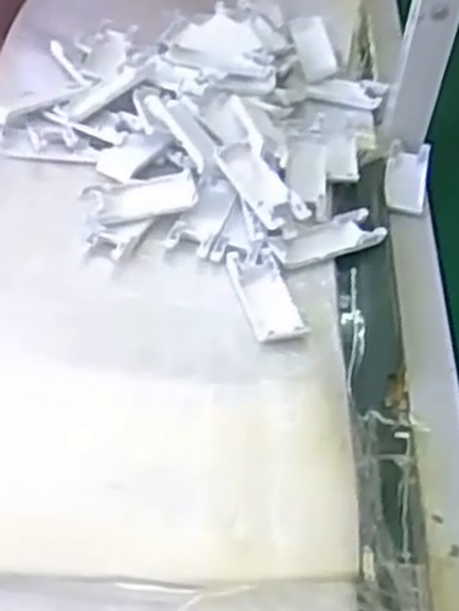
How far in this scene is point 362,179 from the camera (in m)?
0.87

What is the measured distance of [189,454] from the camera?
59.1cm

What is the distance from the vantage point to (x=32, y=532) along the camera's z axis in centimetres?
54.0

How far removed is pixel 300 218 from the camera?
77.3 centimetres

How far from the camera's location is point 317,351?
0.68 meters

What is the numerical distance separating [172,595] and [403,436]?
0.717 ft

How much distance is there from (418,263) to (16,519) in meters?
0.46

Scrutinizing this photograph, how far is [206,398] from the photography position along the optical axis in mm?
637

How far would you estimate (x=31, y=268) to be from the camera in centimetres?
71.4

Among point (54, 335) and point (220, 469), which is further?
point (54, 335)

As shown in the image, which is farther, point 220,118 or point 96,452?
point 220,118

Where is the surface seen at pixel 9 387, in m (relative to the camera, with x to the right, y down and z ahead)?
(-0.162, 0.060, 0.626)

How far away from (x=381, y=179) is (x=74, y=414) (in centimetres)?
42.1

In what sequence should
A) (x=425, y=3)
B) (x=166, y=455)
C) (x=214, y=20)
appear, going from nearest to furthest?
1. (x=166, y=455)
2. (x=425, y=3)
3. (x=214, y=20)

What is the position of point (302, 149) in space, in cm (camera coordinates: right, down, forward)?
(7.0, -15.0, 85.0)

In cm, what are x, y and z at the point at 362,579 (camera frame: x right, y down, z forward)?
(8.5, 17.5, 53.9)

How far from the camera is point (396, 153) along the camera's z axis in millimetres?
891

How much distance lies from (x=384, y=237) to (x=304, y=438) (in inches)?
9.70

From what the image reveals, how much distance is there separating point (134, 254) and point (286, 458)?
0.24 meters

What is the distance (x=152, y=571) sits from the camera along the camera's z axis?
0.53m

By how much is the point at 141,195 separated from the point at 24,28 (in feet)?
1.14

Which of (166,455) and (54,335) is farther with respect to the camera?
(54,335)

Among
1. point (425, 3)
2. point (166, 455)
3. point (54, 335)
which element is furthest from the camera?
point (425, 3)
